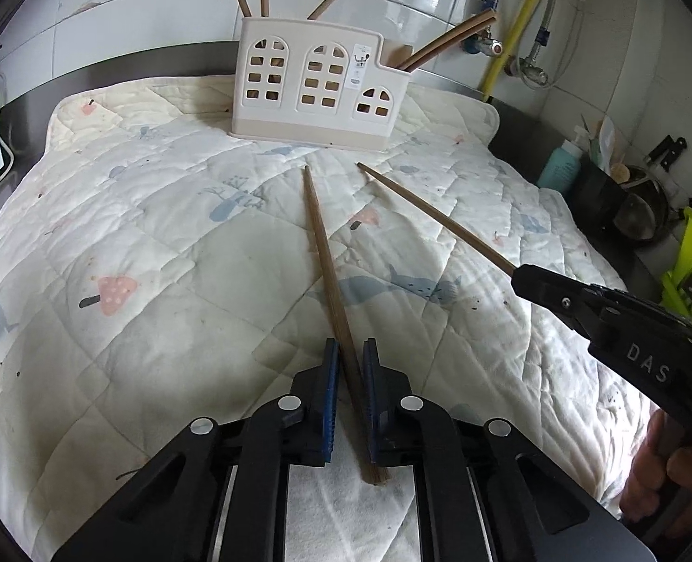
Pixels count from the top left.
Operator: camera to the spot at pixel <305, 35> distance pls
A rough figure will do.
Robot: 0.20 meters
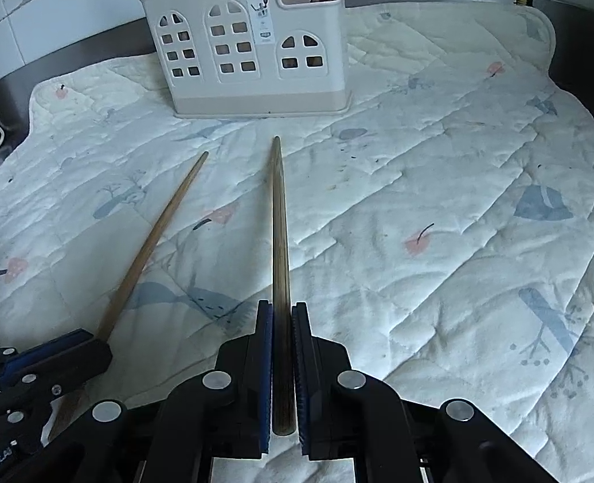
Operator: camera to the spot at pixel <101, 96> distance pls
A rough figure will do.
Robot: 0.43 meters
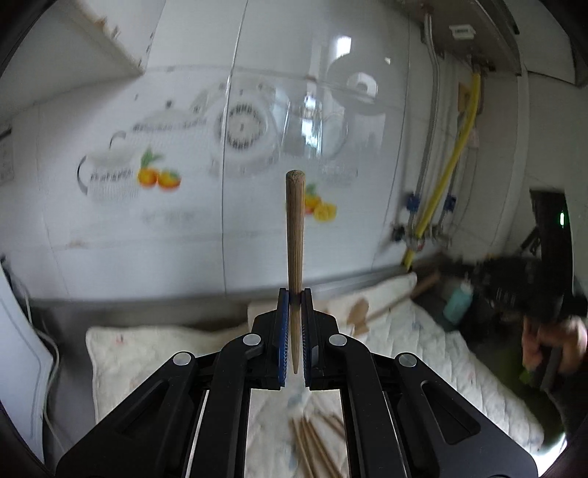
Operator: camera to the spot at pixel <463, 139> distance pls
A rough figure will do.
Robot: 0.35 meters
